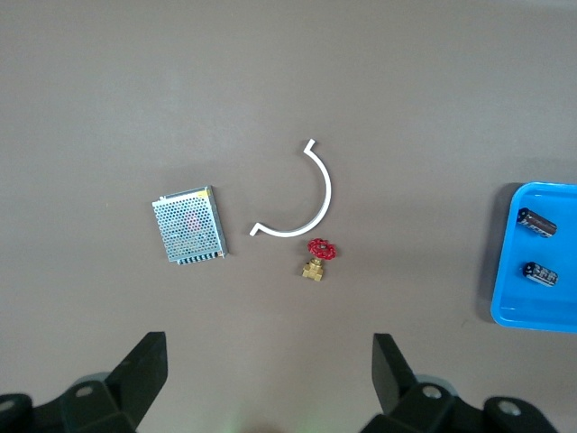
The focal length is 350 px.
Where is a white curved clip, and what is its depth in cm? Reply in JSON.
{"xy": [309, 225], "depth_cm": 61.2}
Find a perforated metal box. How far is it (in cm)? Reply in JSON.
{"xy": [187, 216], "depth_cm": 60.3}
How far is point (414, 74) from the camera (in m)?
0.587
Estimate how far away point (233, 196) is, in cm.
63.0
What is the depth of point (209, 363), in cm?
68.6
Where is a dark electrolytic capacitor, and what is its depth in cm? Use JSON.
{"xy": [527, 218], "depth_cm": 58.4}
